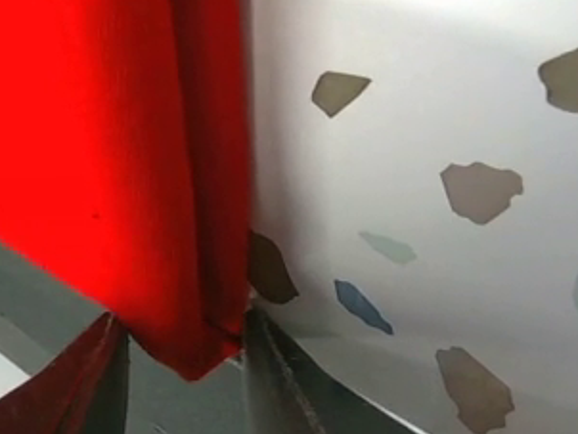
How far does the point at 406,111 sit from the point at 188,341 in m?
0.065

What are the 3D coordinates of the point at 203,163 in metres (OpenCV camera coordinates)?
(-0.013, -0.008, 0.111)

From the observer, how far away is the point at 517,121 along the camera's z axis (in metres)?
0.081

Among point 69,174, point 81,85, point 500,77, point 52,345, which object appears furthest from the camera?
point 52,345

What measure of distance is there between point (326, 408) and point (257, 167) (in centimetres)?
3.9

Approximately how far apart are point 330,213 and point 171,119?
1.05 inches

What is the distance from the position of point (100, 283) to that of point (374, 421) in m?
0.064

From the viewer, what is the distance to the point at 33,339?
254mm

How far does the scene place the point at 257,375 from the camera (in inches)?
4.95

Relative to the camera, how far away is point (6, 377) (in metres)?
0.328

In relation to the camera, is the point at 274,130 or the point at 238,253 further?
the point at 238,253

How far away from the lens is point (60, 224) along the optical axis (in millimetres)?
134

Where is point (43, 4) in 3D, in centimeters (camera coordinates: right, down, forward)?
(-3.3, -2.8, 9.7)

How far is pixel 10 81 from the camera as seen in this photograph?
0.115 meters

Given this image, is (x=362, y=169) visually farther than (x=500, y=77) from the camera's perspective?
Yes

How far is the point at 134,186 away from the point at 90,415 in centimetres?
3.6

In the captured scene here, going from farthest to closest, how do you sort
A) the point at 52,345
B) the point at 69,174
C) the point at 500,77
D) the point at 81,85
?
the point at 52,345 > the point at 69,174 > the point at 81,85 > the point at 500,77

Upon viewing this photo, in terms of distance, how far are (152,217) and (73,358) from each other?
0.024 metres

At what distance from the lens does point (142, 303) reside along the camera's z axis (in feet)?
0.423

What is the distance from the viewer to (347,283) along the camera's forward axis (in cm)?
12.1

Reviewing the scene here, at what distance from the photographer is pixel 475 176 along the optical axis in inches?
3.53

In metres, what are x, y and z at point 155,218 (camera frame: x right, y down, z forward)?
(-0.020, 0.000, 0.114)

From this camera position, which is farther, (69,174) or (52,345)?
(52,345)
